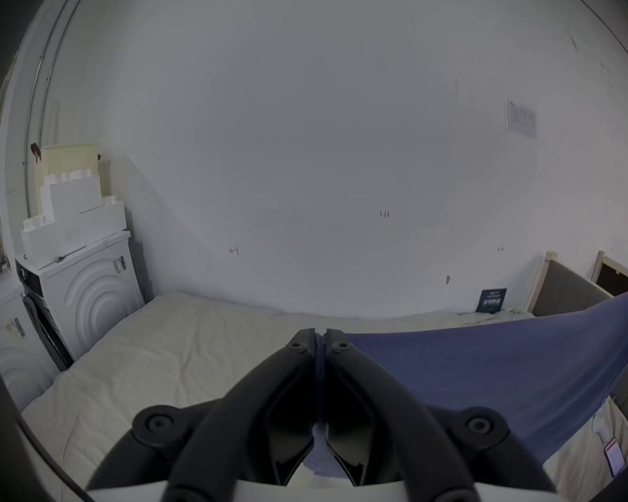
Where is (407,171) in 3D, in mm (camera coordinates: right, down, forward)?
(360, -302, 788)

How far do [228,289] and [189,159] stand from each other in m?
0.64

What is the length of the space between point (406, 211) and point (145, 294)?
1.55 metres

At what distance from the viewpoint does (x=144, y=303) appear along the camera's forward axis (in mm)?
1051

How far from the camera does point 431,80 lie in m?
0.64

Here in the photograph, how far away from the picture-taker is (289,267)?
38.59 inches

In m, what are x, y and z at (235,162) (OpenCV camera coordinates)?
(-0.325, -0.361, 0.854)

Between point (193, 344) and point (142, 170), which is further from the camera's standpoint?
point (142, 170)

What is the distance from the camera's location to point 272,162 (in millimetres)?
839

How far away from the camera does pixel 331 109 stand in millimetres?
743

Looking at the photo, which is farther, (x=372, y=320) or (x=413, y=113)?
(x=372, y=320)

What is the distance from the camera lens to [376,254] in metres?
0.92

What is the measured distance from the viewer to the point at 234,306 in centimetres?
102.2

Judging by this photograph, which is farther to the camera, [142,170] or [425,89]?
[142,170]

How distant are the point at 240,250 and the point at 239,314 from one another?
11.36 inches

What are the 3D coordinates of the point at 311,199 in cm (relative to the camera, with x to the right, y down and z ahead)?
(-1.1, -20.3, 87.2)

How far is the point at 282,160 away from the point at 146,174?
0.74 m

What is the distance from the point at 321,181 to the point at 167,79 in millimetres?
943

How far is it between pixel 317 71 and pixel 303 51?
4.35 inches

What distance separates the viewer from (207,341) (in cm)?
76.9

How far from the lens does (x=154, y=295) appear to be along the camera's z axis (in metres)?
1.18
